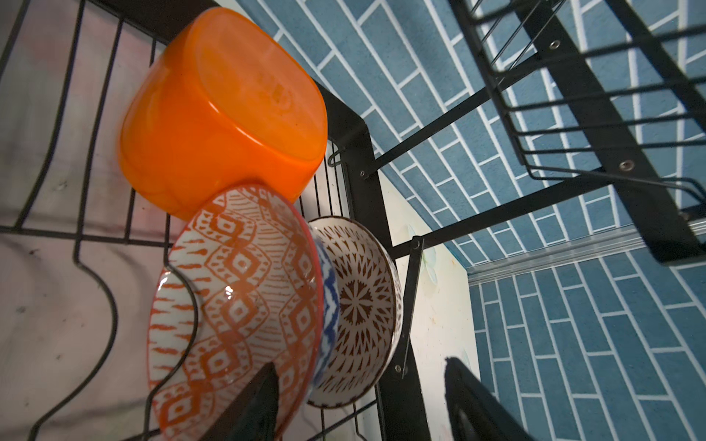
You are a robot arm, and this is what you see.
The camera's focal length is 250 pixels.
From the end effector fingertips to the plain orange bowl seen at 221,114 it is twelve centimetres.
I need to move sideways to line up with the orange-red patterned bowl seen at 236,298, and the move is seven centimetres to the left.
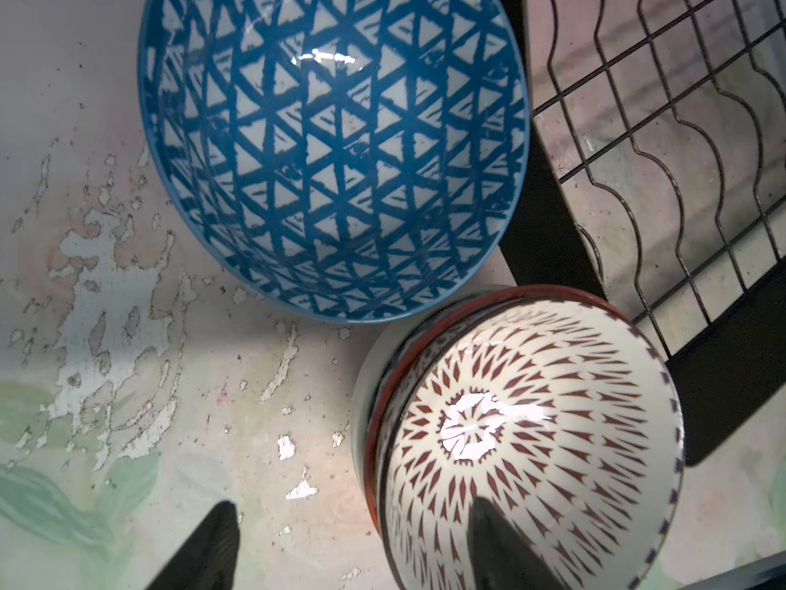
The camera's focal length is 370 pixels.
From the end effector fingertips to the blue triangle-patterned bowl seen at 332,126 it is thirteen centimetres.
I need to move sideways to line up with the brown-patterned bowl seen at 522,444, and the move is eight centimetres to the right.
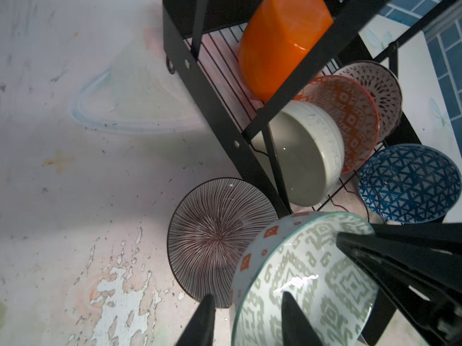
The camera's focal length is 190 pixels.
From the end effector fingertips to the blue-and-white patterned bowl seen at 408,182 it is twenty-nine centimetres.
I need to move sideways to line up with the plain orange rounded-square bowl seen at 279,45, and the move is four centimetres to the right.
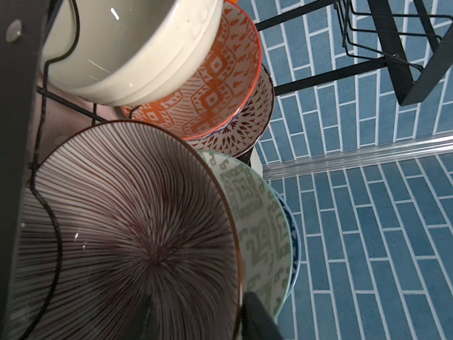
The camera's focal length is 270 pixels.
From the end effector fingertips to the striped brown bowl seen at 130,255 it is six centimetres.
